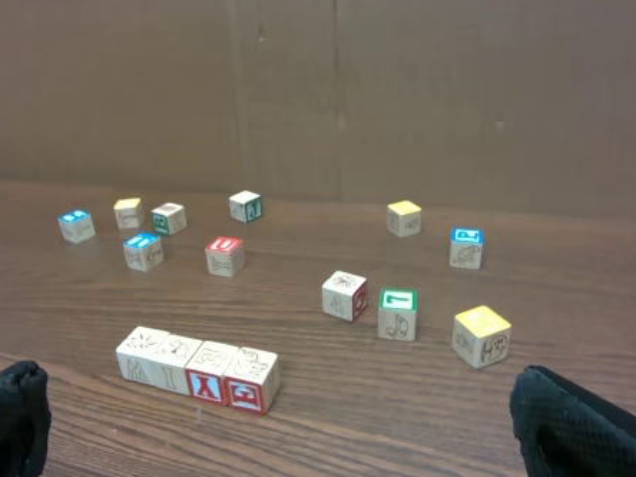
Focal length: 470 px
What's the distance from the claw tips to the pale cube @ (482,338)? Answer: about 0.280 meters
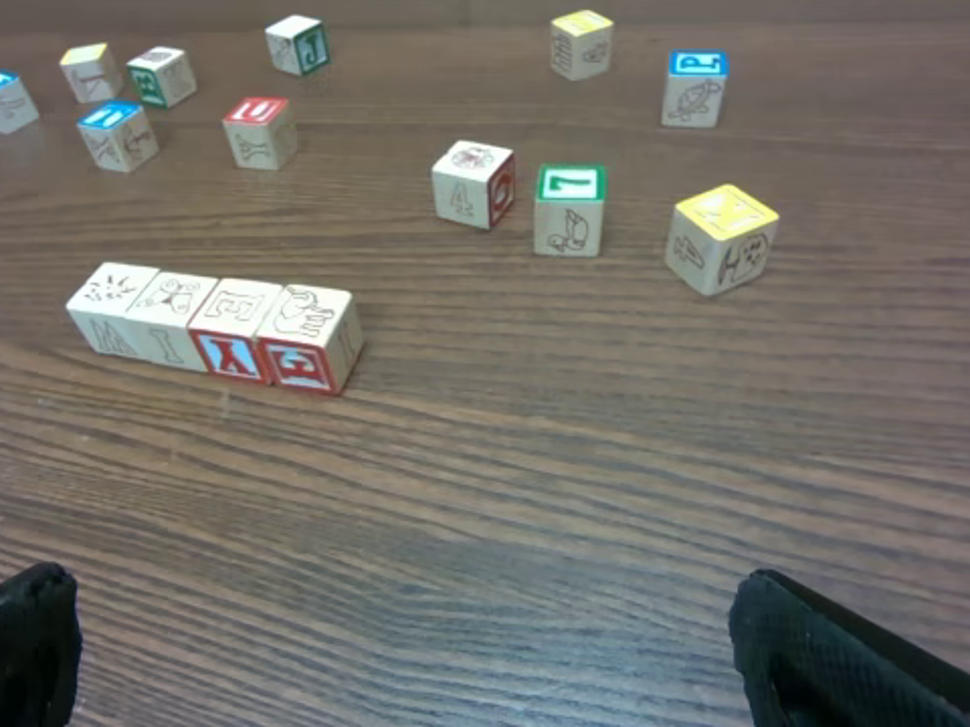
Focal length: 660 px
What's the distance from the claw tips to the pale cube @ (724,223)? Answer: about 0.224 meters
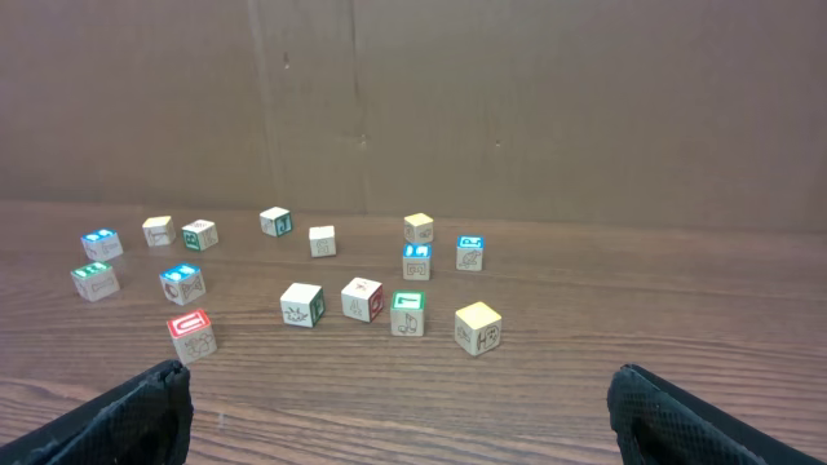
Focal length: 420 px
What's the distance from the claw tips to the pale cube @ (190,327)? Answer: about 0.333 meters
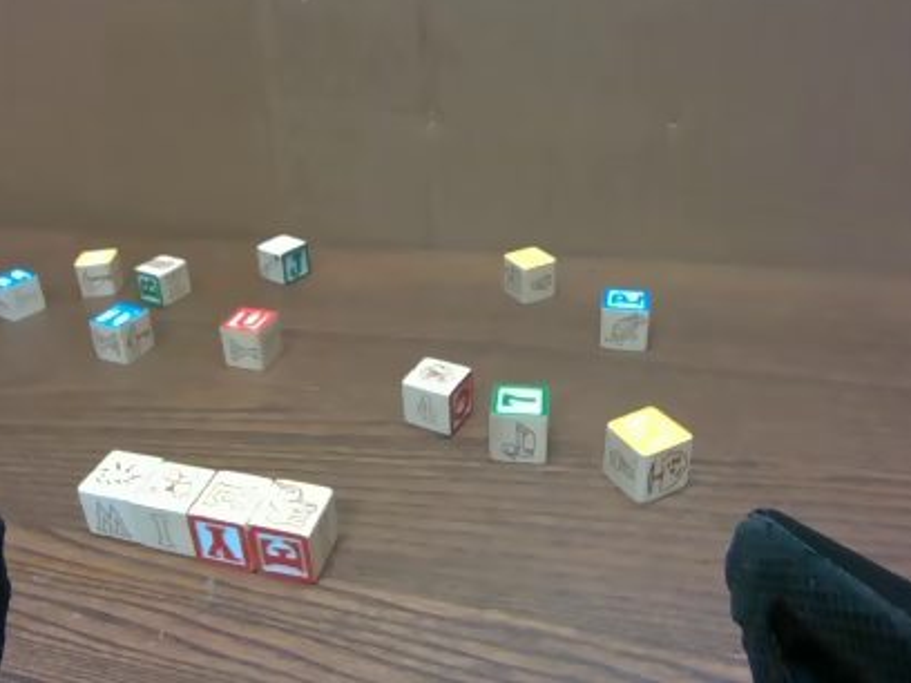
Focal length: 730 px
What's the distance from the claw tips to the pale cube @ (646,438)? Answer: about 0.285 meters
